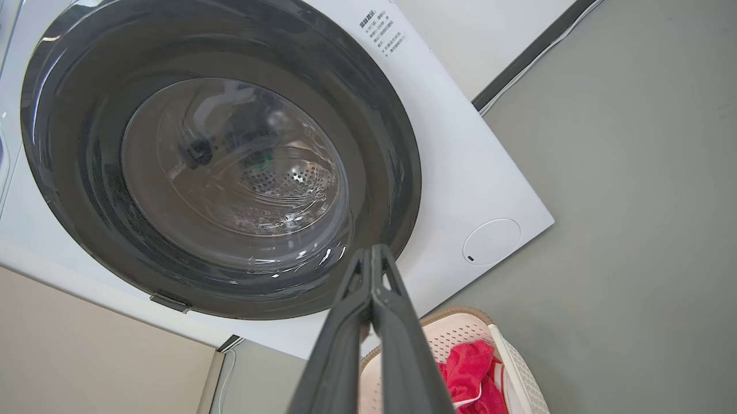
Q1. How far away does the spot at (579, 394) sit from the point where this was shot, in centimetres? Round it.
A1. The spot at (579, 394) sits about 35 centimetres away.

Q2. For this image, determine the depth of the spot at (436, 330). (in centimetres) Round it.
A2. Somewhere near 43 centimetres.

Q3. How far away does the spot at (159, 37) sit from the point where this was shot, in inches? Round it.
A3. Estimated at 10 inches.

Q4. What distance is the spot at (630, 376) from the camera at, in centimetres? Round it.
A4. Maybe 32 centimetres.

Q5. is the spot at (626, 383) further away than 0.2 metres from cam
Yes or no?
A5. yes

